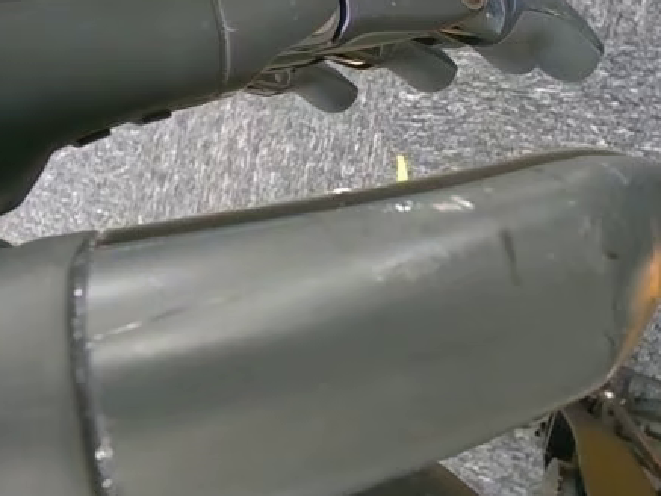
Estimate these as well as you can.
depth reading for the point at (322, 171) - 861 millimeters.
range to the point at (93, 192) - 1158 millimeters.
the point at (285, 126) depth from viewpoint - 902 millimeters.
the point at (620, 24) depth (from camera) - 618 millimeters.
camera depth of the point at (214, 191) - 983 millimeters.
